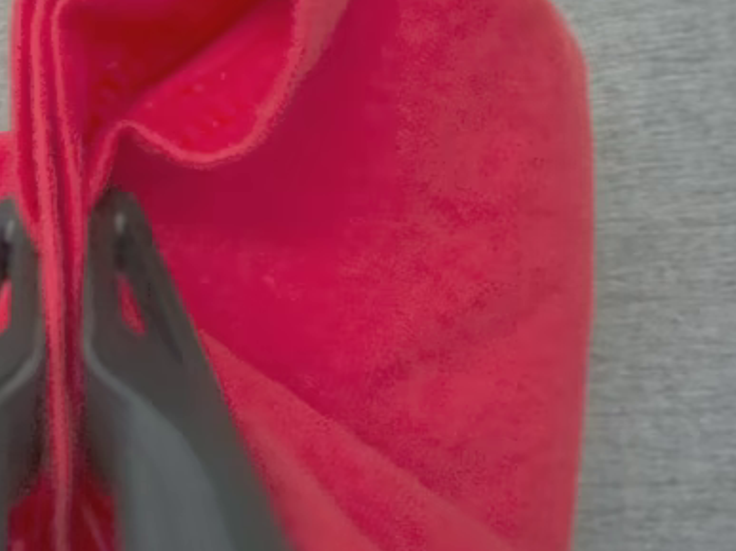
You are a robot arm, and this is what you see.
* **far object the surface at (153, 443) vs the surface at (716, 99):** the surface at (716, 99)
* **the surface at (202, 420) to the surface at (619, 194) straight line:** 5.3 inches
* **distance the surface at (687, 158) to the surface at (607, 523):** 2.6 inches
